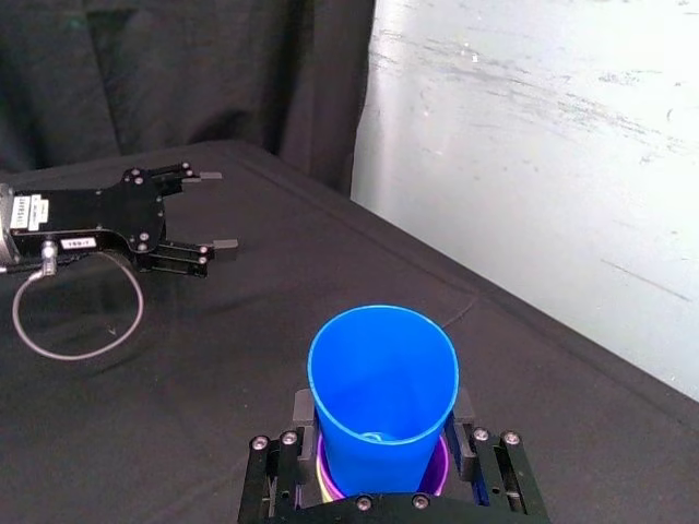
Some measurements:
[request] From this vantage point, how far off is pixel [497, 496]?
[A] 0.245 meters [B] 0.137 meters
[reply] [B]
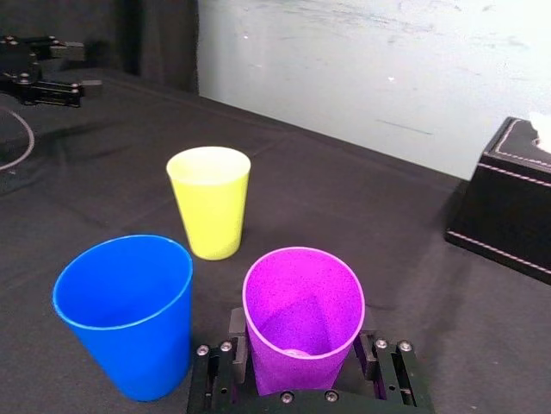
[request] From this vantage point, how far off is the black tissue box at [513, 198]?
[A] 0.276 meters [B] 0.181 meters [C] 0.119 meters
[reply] [A]
